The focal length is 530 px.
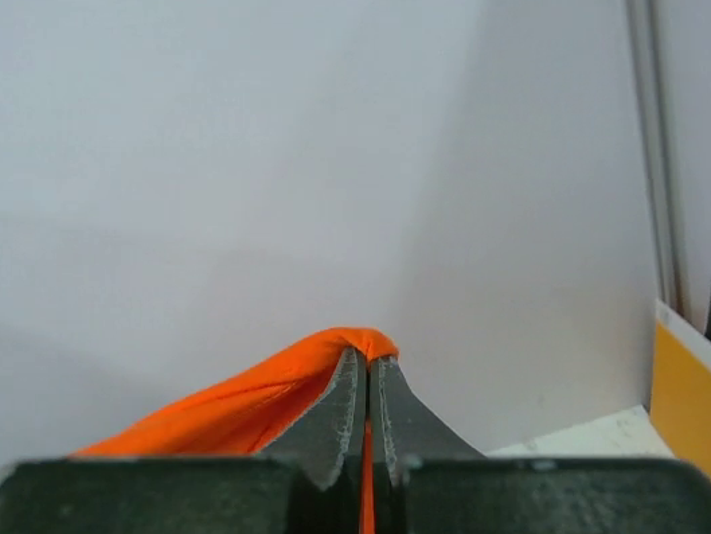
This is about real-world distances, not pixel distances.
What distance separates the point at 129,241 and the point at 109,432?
13.35 inches

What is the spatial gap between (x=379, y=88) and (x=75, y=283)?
1.560 ft

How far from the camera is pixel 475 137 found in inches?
25.28

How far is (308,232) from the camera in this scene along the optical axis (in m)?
0.692

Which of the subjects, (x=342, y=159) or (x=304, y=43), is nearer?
(x=304, y=43)

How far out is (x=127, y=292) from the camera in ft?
2.377

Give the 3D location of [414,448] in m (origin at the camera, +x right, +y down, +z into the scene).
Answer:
(0.009, 0.028, 0.079)

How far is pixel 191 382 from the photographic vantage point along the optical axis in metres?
0.793

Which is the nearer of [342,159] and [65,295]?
[342,159]

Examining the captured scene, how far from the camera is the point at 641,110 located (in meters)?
0.621

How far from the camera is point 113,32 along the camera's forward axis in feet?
1.934

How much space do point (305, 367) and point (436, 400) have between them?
0.696 metres

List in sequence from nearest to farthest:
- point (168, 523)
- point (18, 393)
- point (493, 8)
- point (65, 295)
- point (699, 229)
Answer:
1. point (168, 523)
2. point (493, 8)
3. point (699, 229)
4. point (65, 295)
5. point (18, 393)

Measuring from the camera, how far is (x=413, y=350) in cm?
77.6

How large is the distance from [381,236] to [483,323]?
0.205 m

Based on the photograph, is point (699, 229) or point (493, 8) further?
point (699, 229)

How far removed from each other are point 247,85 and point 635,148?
1.579ft

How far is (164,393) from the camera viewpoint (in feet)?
2.625

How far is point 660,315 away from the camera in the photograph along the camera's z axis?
688 millimetres

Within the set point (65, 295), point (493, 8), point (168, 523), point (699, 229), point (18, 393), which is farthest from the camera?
point (18, 393)

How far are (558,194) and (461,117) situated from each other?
6.56 inches

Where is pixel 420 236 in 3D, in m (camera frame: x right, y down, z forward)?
(0.086, -0.041, 0.697)

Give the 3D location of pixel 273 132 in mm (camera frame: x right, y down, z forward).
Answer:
(-97, -160, 636)
